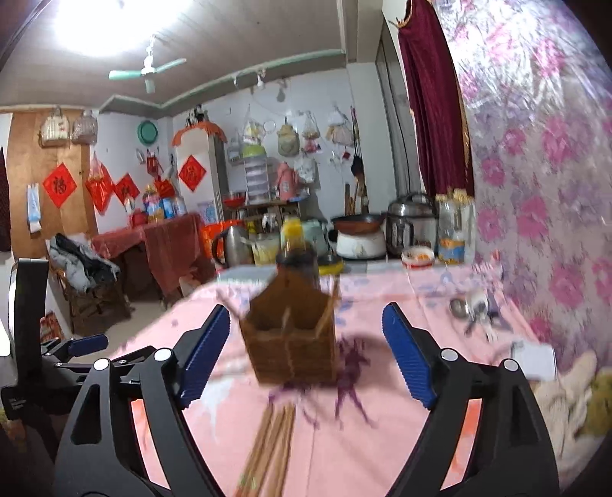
Q: I'm checking: the point at (165, 236) further than 260cm from the camera? Reply YES or NO.
A: NO
Q: which is nearer, the brown wooden utensil holder at (293, 340) or the point at (358, 67)
A: The brown wooden utensil holder at (293, 340)
Q: How far away does the pink patterned tablecloth at (375, 440) sit from the point where this was shot? [centimetres]
A: 22.5cm
Q: Which one is more distant from the lens: the yellow cap at (292, 227) or the point at (379, 102)?
A: The point at (379, 102)
Q: What's the depth to the point at (116, 217)? [centimetres]
A: 204.5cm
Q: Looking at this photo, what's the depth of the point at (320, 424)? [centimetres]
A: 27.0cm
Q: Judge whether the point at (240, 399) lies more than 50cm away from the camera. Reply YES or NO.
A: NO
Q: What distance is the point at (283, 437) from the camera at? [centimetres]
A: 25.1cm
